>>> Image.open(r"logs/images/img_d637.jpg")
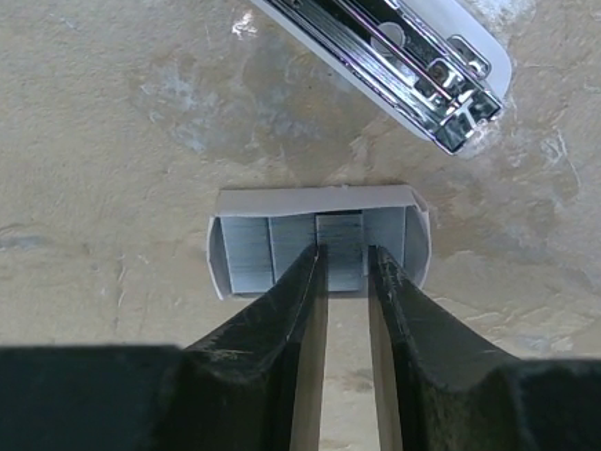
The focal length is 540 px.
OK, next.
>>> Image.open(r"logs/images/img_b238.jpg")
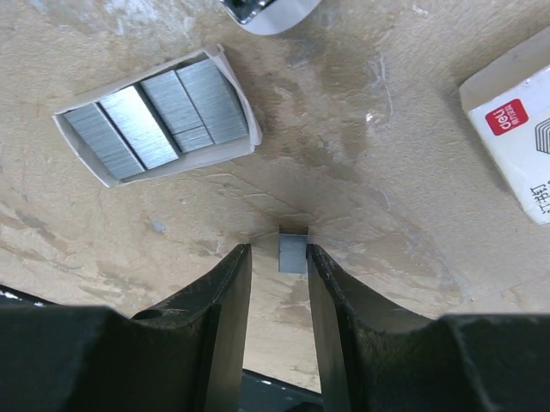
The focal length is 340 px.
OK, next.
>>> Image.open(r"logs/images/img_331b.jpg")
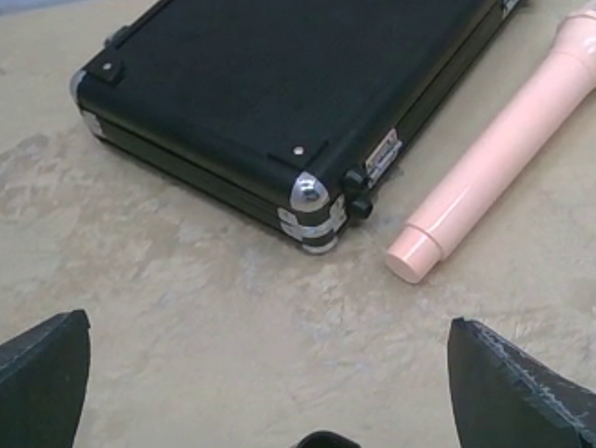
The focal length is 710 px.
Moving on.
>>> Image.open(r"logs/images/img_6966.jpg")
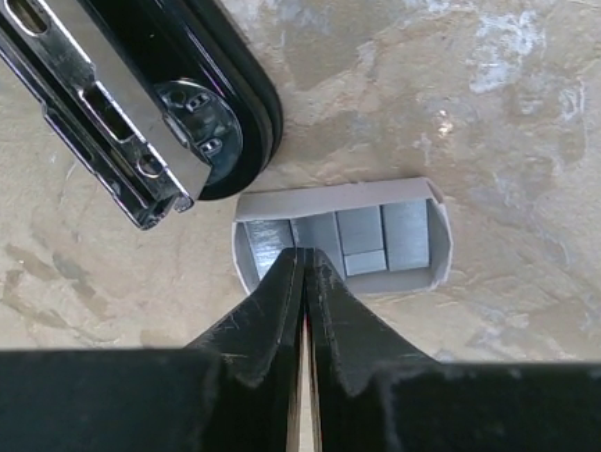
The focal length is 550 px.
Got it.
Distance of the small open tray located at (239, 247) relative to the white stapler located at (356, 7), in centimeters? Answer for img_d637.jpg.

roughly 7.8 cm

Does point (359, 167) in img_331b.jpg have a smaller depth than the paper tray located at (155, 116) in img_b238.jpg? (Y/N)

N

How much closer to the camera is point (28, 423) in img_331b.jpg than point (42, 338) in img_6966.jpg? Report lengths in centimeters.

9.6 cm

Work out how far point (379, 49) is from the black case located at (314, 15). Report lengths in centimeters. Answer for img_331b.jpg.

roughly 5.7 cm

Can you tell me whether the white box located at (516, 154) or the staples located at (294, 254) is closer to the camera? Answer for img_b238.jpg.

the white box

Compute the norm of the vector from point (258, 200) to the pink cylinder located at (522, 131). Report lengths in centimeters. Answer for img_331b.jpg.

roughly 15.8 cm

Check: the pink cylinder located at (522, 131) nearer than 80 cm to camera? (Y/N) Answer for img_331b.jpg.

Y

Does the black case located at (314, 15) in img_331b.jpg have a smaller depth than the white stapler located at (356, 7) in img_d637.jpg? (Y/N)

N

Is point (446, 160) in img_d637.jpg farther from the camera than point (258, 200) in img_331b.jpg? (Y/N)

N

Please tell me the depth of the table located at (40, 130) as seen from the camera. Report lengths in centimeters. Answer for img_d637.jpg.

roughly 14.8 cm

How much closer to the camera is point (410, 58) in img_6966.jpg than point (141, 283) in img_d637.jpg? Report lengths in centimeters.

4.5 cm

